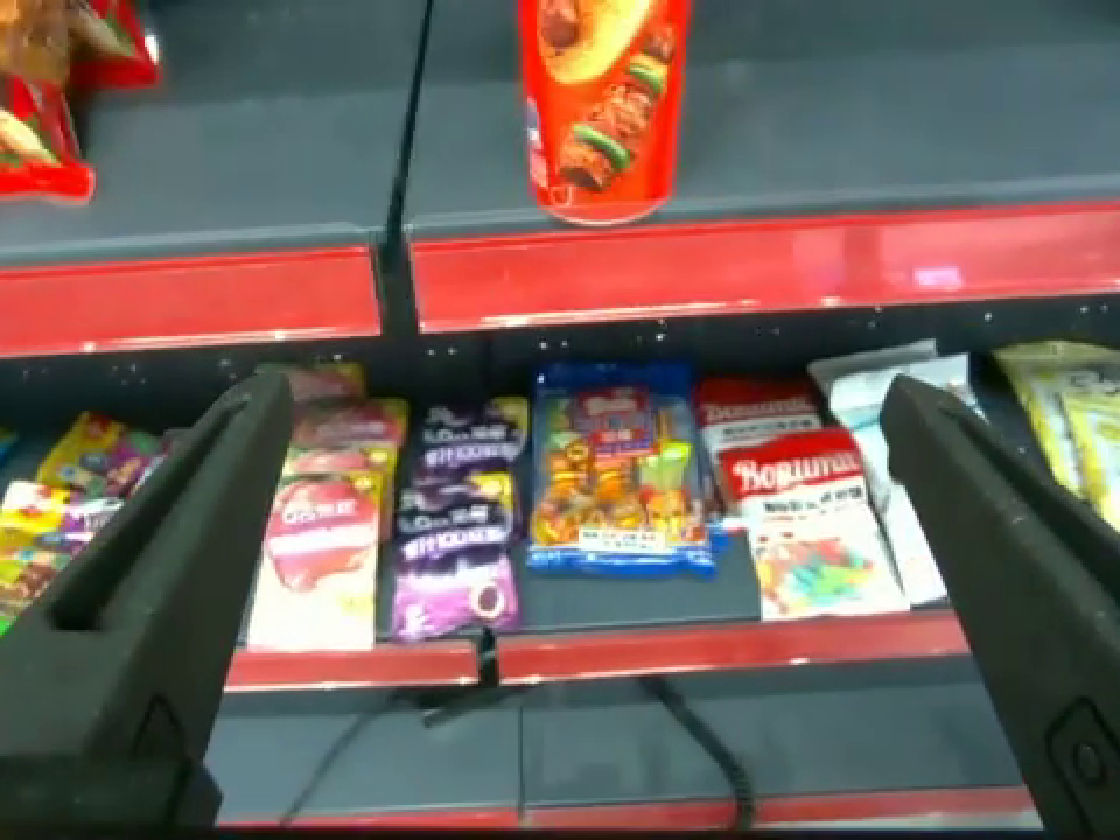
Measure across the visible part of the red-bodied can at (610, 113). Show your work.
Physical size ~ 6.0 cm
Edges: (526, 113), (677, 113)
Size in the image = 677 - 526 = 151 px
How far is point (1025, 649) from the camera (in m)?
0.09
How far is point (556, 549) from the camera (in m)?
0.66
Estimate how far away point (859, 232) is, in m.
0.32
